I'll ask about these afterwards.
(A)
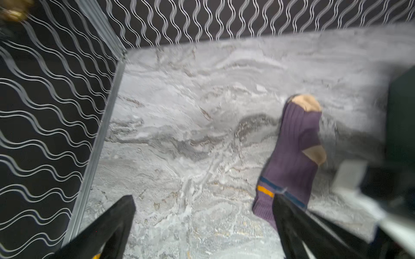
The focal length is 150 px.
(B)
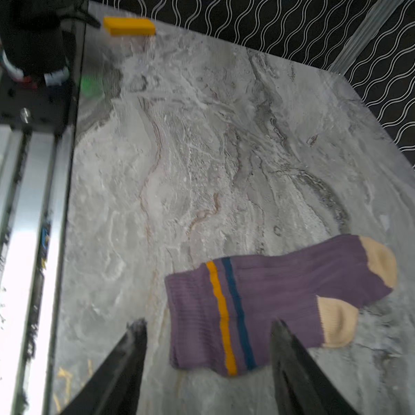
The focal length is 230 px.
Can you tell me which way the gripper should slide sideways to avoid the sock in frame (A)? left
